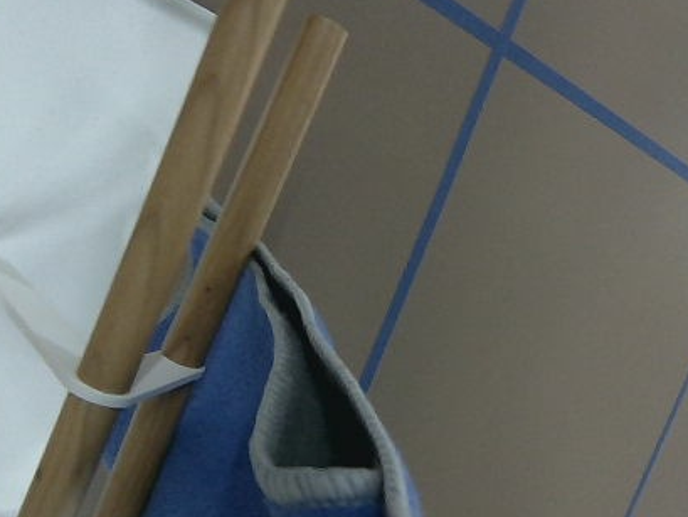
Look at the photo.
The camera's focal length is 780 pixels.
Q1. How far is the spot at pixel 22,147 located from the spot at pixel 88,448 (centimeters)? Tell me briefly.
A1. ~14.3 centimeters

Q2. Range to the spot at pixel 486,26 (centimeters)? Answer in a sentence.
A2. It's about 43.0 centimeters away.

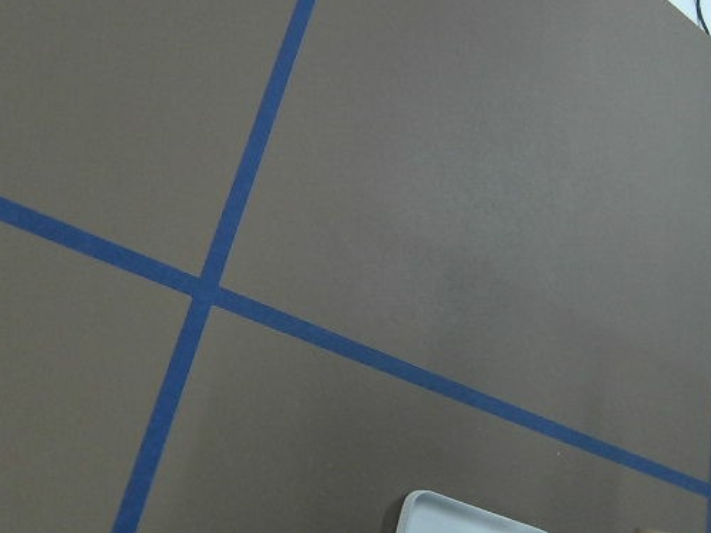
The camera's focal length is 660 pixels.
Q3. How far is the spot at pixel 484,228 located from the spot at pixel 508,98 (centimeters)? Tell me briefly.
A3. ~11.0 centimeters

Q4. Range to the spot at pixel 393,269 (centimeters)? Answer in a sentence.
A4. It's about 39.0 centimeters away.

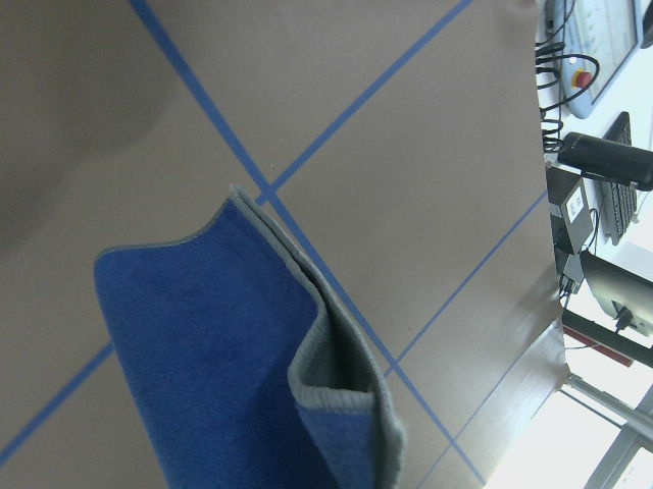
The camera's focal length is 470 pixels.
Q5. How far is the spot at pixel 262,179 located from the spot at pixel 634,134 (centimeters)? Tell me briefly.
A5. ~111.7 centimeters

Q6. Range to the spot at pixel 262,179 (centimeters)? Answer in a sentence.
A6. It's about 44.0 centimeters away.

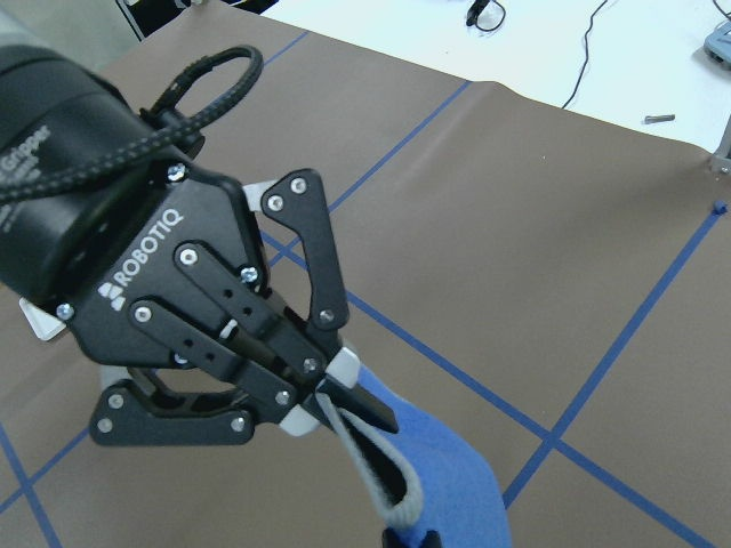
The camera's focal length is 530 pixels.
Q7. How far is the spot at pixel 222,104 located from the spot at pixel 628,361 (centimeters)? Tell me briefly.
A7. ~45.9 centimeters

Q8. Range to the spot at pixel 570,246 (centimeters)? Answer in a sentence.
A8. It's about 59.9 centimeters away.

